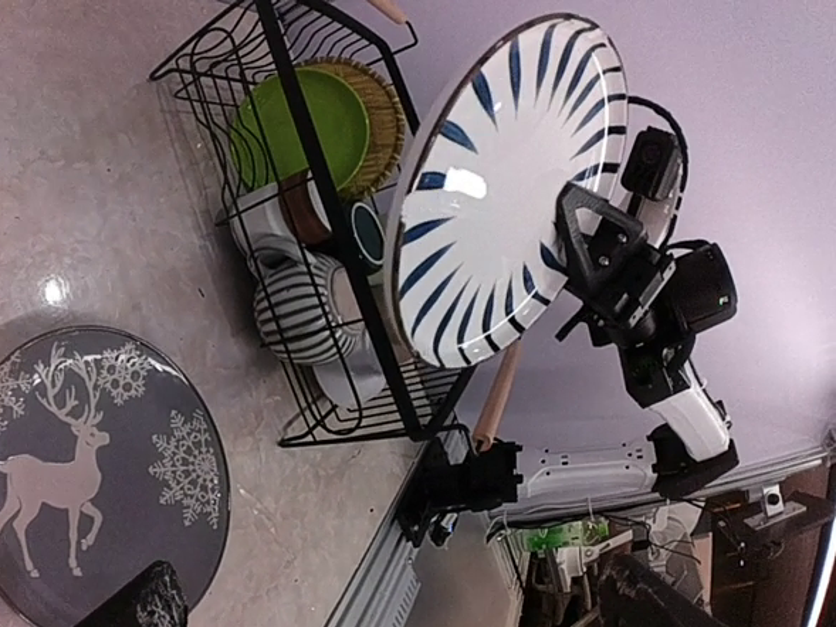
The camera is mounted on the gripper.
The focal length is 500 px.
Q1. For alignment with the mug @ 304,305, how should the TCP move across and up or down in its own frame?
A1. Left by 66 mm, down by 69 mm

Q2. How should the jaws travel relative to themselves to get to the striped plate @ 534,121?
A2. Right by 73 mm, up by 86 mm, forward by 182 mm

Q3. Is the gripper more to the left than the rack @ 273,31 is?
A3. No

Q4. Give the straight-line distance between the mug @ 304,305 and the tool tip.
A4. Approximately 339 mm

